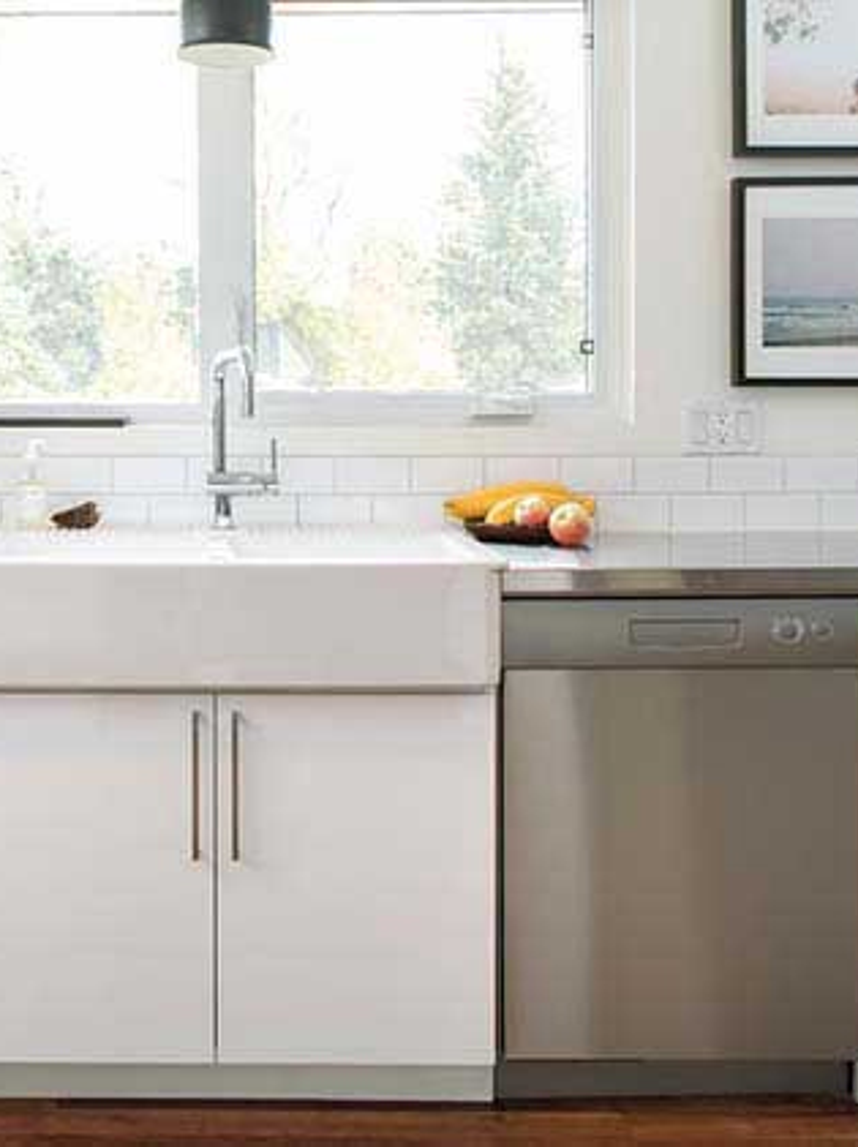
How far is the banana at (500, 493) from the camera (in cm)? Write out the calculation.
Opposite edges: (444, 510), (567, 486)
True size ≈ 23.6 cm
Size in pixels = √((567 - 444)² + (510 - 486)²) = 125 px
Focal length ≈ 1700 px
Depth = focal length · true size / size in pixels = 1700 · 23.6 / 125 = 321.0 cm
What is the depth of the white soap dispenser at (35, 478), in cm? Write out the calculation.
Opposite edges: (30, 439), (34, 528)
True size ≈ 17.3 cm
Size in pixels = √((34 - 30)² + (528 - 439)²) = 89 px
Depth = focal length · true size / size in pixels = 1700 · 17.3 / 89 = 330.4 cm
